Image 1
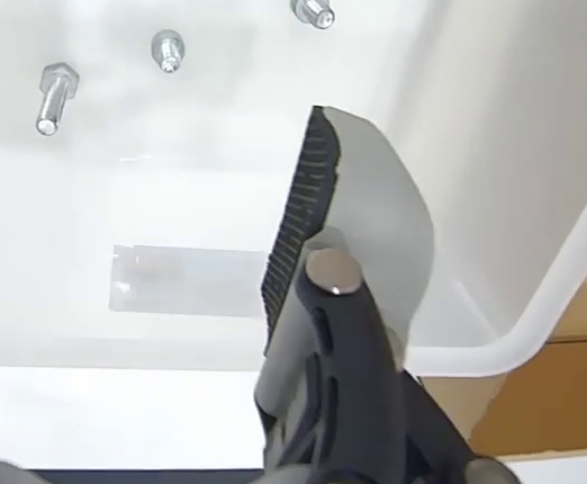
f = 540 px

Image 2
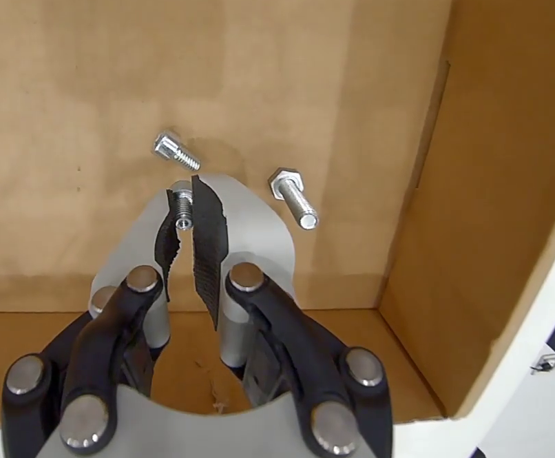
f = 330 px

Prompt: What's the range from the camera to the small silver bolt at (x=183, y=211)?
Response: The small silver bolt at (x=183, y=211) sits about 4.7 inches away.

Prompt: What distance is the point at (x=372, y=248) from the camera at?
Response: I'd say 7.1 inches.

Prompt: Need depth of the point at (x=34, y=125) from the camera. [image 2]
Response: Its depth is about 4.7 inches.

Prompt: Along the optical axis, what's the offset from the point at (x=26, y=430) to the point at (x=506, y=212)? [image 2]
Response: Around 2.6 inches, I think.

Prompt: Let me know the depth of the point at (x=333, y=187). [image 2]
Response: 6.3 inches from the camera.

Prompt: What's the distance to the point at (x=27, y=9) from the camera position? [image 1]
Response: 6.7 inches or so.

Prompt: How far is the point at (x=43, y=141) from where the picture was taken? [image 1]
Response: 8.2 inches from the camera.

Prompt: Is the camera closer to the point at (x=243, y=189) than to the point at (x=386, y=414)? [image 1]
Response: no

